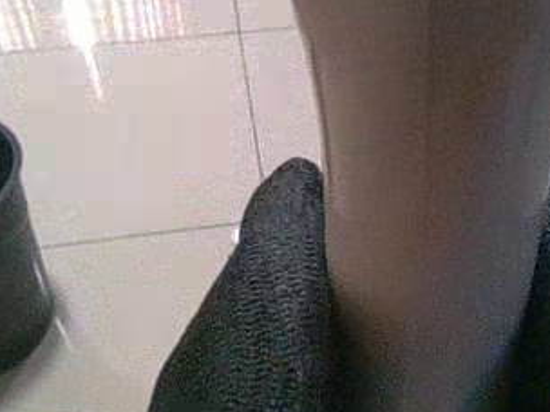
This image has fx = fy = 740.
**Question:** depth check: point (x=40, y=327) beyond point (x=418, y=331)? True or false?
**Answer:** True

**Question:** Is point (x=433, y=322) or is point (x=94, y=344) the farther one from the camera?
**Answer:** Probably point (x=94, y=344).

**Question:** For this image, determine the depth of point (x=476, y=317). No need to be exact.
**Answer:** Point (x=476, y=317) sits about 64 millimetres away.

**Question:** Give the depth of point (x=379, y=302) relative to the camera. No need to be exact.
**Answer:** Roughly 64 millimetres from the viewpoint.

